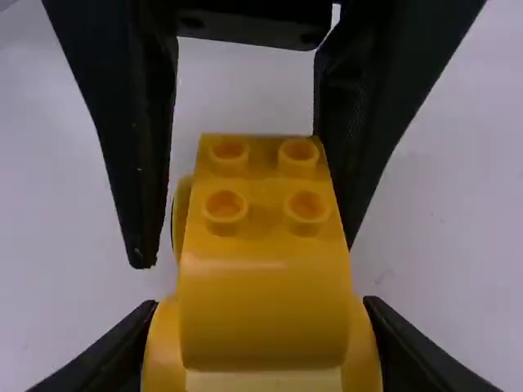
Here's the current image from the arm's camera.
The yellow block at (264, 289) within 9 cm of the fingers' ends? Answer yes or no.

yes

